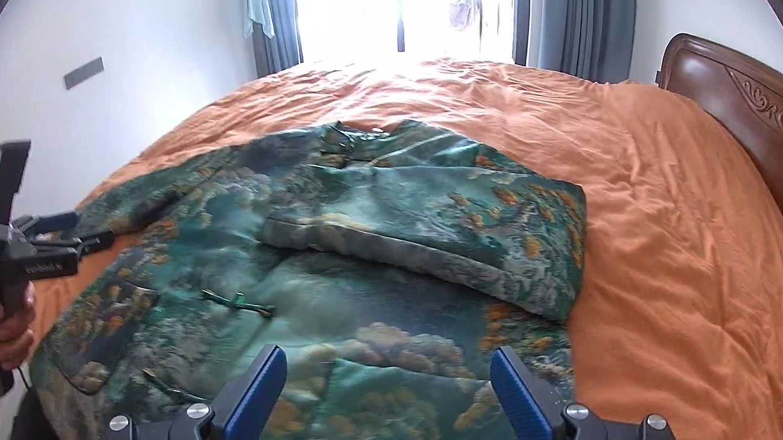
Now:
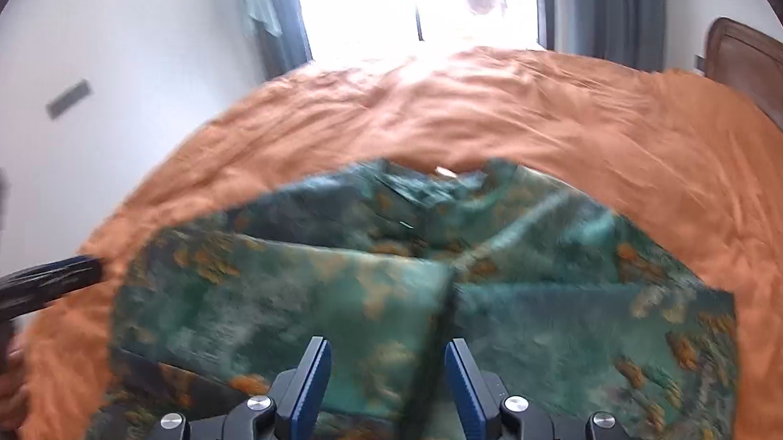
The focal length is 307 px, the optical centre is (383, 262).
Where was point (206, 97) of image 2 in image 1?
[203, 88]
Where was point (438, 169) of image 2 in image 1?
[373, 128]
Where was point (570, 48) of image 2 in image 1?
[538, 64]
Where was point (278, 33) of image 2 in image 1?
[273, 35]
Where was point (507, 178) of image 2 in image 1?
[412, 126]
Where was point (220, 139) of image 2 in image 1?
[222, 114]
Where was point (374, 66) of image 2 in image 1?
[349, 69]
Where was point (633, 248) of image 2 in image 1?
[488, 159]
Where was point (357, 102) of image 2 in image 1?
[330, 93]
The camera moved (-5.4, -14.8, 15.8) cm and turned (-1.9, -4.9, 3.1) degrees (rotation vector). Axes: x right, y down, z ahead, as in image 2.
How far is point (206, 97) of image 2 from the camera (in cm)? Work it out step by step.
In image 1: (203, 88)
Lens distortion: too large to triangulate
Estimated depth ≈ 151.4 cm
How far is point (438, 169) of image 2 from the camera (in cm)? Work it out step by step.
In image 1: (373, 128)
Lens distortion: too large to triangulate
Estimated depth ≈ 35.3 cm
